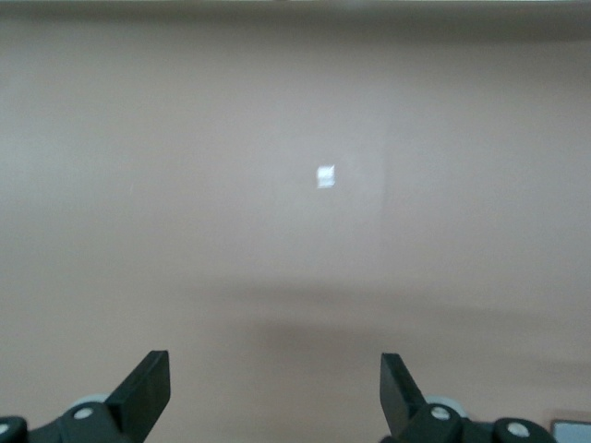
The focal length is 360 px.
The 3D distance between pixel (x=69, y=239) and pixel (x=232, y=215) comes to 28.3 cm.
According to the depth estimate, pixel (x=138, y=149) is 58.6 cm from the camera.
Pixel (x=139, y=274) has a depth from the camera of 59.1 cm.
